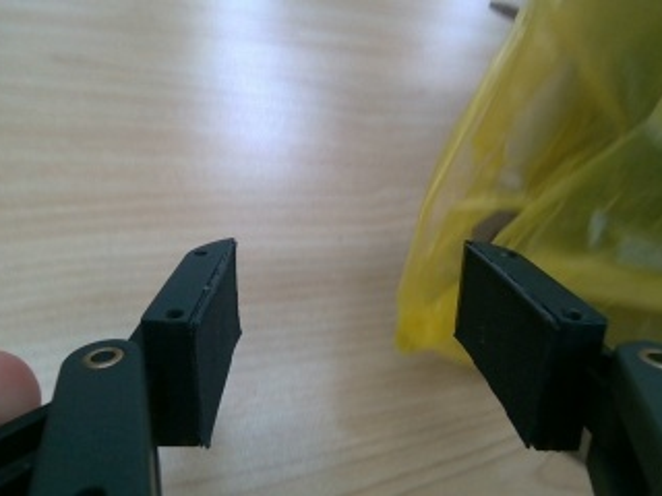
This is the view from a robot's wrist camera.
How much depth separates the spot at 505,397 from the spot at 162,54?
A. 16.0 cm
B. 27.8 cm
Answer: A
